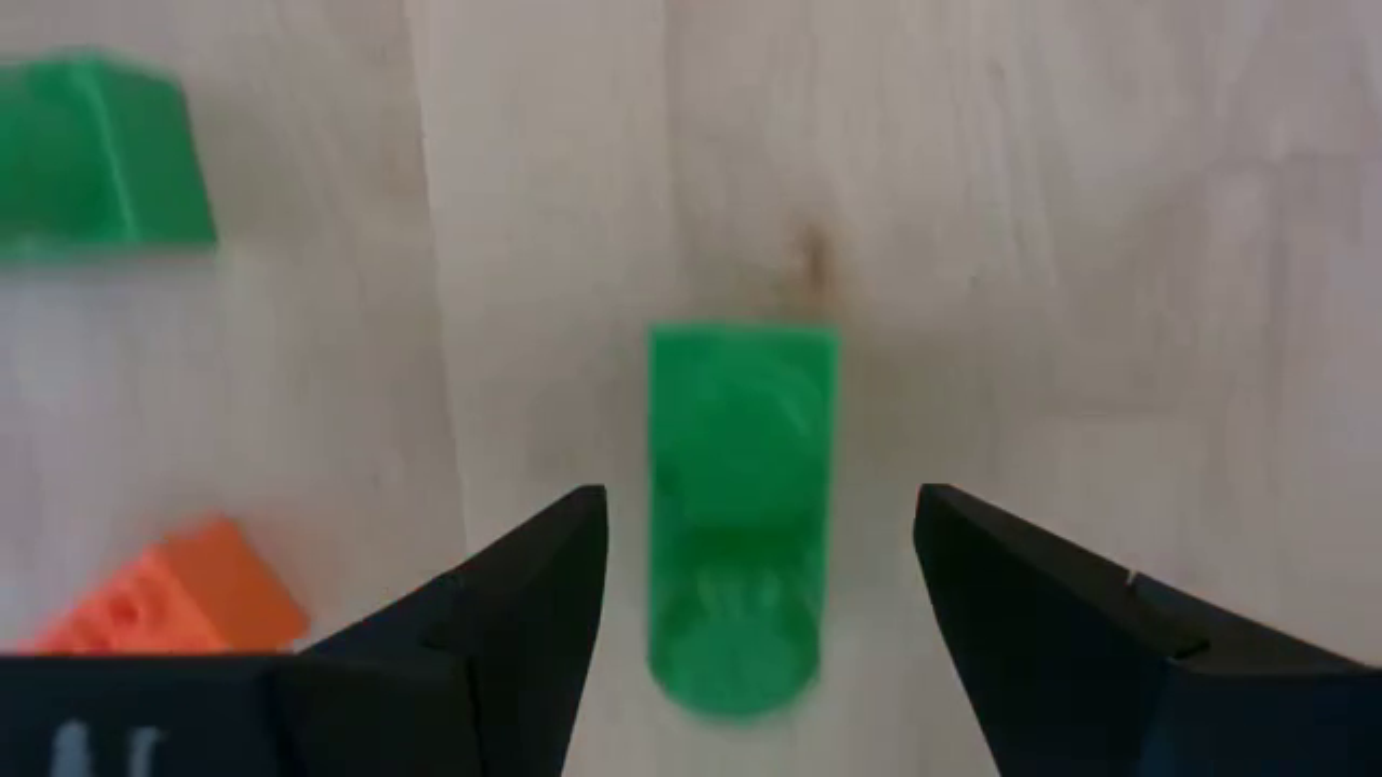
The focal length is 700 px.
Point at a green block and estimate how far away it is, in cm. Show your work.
Pixel: (741, 514)
Endpoints: (742, 324), (742, 717)
Size in pixels = 717 − 324 = 393 px
Actual size ≈ 6.0 cm
Depth = focal length × actual size / size in pixels = 700 × 6.0 / 393 = 10.7 cm
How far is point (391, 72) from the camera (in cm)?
13.2
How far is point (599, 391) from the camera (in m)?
0.139
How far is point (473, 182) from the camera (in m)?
0.134
